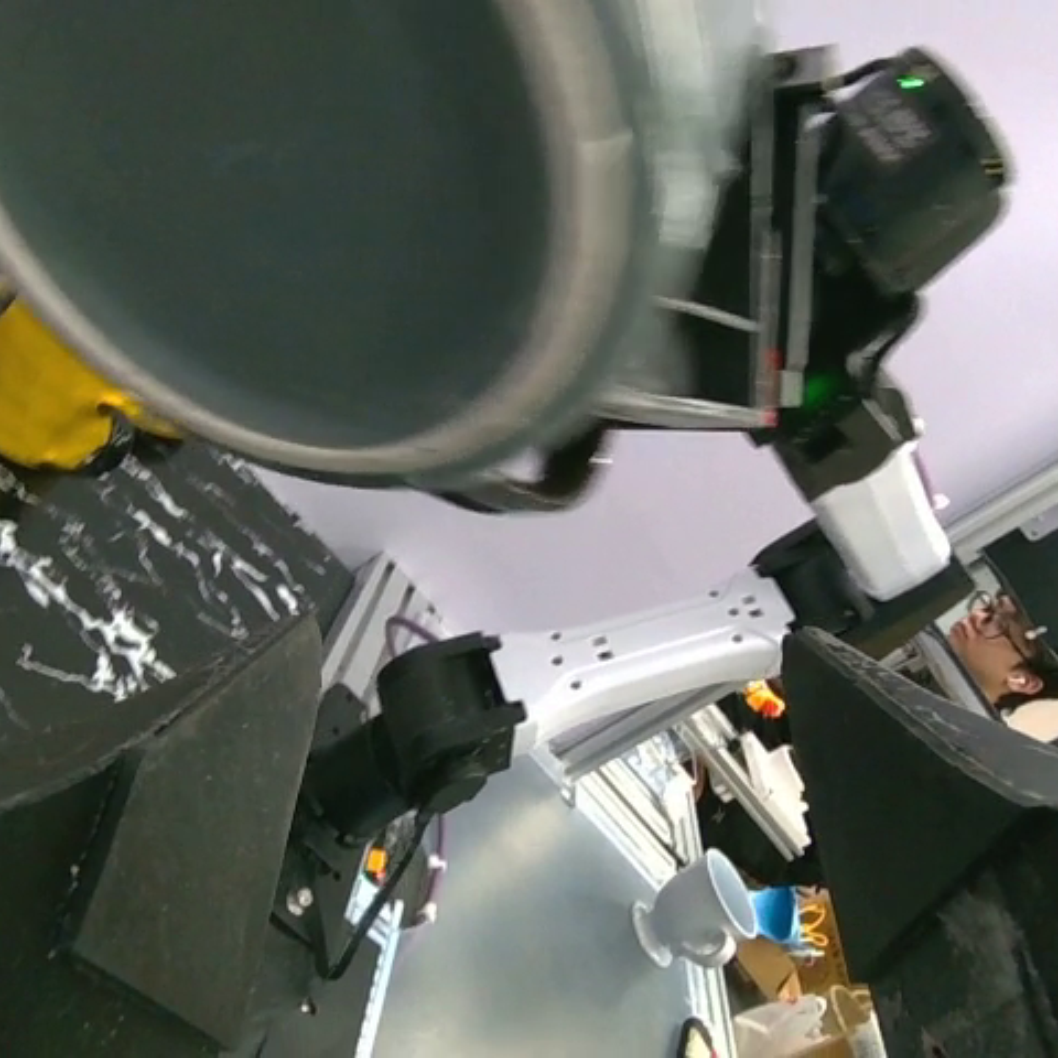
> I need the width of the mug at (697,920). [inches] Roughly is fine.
My estimate is 4 in.
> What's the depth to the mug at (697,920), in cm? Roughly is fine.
Around 79 cm.
